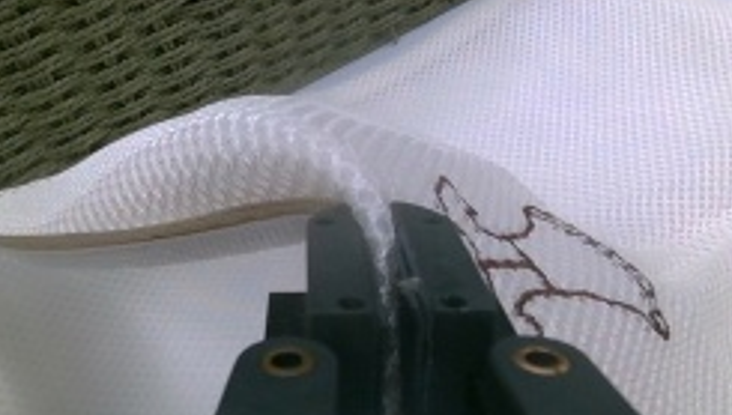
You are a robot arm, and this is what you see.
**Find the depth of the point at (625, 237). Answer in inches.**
roughly 10.5 inches

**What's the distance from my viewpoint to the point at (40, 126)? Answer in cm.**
roughly 27.4 centimetres

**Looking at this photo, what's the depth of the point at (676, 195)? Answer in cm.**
roughly 28.0 centimetres

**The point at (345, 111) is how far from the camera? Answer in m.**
roughly 0.334 metres

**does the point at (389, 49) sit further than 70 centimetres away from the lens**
no

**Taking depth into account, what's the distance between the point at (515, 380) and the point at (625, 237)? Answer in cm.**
roughly 21.5 centimetres

